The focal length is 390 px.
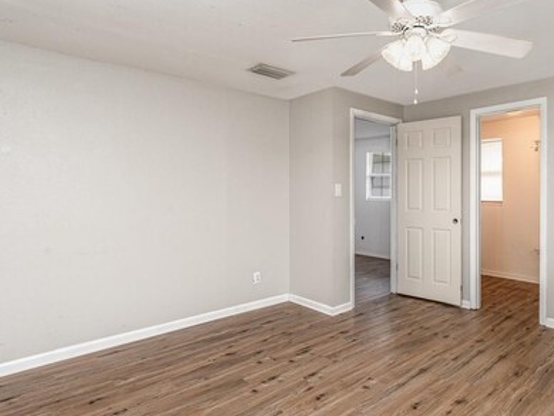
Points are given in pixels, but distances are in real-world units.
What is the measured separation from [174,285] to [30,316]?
1086 mm

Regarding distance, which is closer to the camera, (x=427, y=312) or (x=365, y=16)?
(x=365, y=16)

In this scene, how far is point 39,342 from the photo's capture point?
11.0 ft

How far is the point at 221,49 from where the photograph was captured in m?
3.09

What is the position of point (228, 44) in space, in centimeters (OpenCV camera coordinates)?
(-34, -123, 299)

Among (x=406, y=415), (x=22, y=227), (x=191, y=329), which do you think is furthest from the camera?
(x=191, y=329)

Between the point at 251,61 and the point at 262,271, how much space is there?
2.29 metres

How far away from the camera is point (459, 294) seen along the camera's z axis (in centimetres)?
416

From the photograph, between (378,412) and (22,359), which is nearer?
(378,412)

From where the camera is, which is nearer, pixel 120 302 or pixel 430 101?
pixel 120 302

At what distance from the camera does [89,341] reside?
3560 mm

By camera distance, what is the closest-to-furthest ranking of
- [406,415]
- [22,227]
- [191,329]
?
[406,415] → [22,227] → [191,329]

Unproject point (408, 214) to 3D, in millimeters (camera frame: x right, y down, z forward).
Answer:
(1656, 81, 4678)

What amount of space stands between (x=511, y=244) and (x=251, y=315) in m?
3.89

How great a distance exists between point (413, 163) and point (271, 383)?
3027 millimetres

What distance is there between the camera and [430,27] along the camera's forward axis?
1.83 meters

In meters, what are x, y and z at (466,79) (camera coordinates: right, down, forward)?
(1.85, -1.25, 3.50)

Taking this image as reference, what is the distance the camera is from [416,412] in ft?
7.56

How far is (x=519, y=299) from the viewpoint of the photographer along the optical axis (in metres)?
4.32

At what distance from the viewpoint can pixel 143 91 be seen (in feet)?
12.2

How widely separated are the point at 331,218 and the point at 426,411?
2.20 meters

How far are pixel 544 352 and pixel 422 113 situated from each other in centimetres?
288

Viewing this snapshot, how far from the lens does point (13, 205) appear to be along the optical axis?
3242 millimetres
